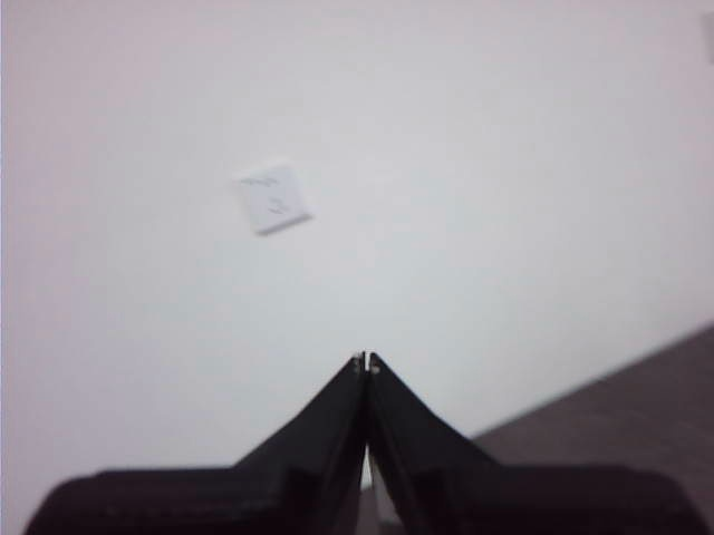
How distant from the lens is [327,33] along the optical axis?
2.445 ft

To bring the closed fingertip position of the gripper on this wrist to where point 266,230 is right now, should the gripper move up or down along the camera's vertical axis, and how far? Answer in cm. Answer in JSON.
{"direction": "up", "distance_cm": 8.5}

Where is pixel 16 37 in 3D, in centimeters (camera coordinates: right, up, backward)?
(-45.8, 30.4, -66.2)

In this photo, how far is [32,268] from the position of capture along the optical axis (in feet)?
2.31

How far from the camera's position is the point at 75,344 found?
728mm

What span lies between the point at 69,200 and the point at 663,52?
98.0 cm

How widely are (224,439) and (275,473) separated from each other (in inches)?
31.77

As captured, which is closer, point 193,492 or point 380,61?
point 193,492

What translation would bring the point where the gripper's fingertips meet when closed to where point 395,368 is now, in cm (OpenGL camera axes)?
(5.1, -14.1, -71.5)

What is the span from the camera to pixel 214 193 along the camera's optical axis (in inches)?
29.25

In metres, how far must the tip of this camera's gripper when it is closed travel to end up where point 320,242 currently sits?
0.66

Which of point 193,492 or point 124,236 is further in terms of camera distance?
point 124,236

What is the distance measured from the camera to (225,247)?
0.76 meters

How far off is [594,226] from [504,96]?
281 mm

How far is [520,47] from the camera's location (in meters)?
0.81

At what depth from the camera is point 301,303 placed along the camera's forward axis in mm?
795

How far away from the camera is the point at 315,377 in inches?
32.17

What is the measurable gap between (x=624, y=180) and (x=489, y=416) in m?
0.48

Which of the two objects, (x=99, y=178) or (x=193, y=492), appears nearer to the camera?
(x=193, y=492)

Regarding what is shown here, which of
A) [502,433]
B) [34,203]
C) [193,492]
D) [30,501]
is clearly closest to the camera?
[193,492]

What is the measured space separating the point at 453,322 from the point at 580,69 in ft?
1.55

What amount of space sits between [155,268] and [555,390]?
0.71m

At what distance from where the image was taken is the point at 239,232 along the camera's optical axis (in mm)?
759

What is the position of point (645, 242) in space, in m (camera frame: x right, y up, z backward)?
(0.510, 0.047, -0.927)

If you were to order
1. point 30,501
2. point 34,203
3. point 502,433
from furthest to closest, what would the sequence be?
1. point 502,433
2. point 30,501
3. point 34,203

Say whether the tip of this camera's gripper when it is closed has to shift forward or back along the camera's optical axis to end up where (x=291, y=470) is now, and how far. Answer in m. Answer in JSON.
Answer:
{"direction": "back", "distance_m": 0.074}

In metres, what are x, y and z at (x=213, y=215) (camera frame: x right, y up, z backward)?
(-0.223, 0.078, -0.747)
